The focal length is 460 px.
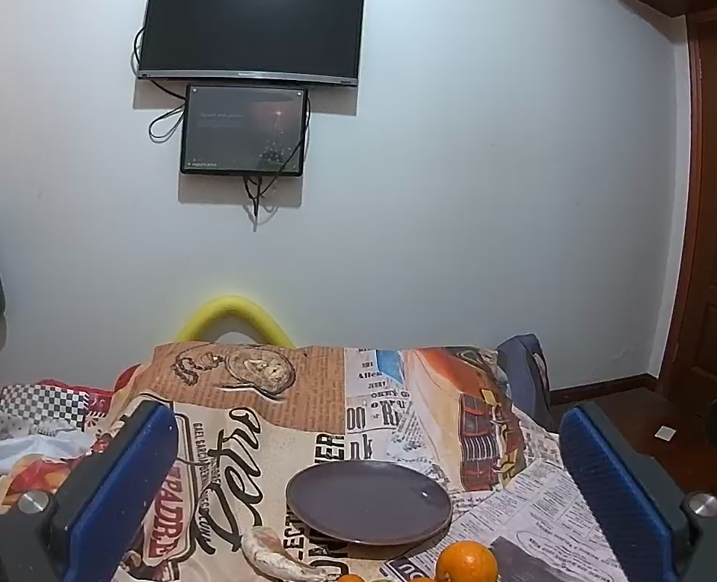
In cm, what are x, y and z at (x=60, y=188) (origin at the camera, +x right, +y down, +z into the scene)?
(-100.2, -33.2, 128.7)

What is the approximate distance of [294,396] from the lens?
746 millimetres

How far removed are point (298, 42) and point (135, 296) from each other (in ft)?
3.268

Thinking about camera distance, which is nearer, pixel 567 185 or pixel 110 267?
pixel 110 267

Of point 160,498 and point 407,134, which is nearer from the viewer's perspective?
point 160,498

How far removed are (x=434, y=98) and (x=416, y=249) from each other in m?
0.548

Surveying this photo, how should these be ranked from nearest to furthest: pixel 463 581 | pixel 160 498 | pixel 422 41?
pixel 463 581
pixel 160 498
pixel 422 41

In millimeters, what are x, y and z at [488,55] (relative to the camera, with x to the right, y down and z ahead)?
(489, -887, 1530)

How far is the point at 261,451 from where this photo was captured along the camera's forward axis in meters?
0.598

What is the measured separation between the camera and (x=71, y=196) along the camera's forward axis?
130.2 cm

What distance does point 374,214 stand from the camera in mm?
1570

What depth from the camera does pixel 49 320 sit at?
4.482ft

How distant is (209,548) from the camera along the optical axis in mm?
404

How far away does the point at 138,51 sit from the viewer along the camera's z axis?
1.244 metres

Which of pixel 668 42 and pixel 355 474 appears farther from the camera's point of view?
pixel 668 42

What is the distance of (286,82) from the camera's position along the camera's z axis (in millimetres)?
1352

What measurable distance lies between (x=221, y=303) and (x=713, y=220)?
2.158m

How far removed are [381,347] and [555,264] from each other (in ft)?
2.641

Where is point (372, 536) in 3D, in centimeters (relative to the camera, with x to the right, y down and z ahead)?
(1.4, 26.2, 44.2)

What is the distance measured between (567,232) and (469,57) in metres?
0.825

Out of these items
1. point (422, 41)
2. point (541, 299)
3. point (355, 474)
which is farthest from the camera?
point (541, 299)

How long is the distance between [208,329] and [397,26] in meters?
1.242

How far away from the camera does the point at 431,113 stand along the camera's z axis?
153.4cm
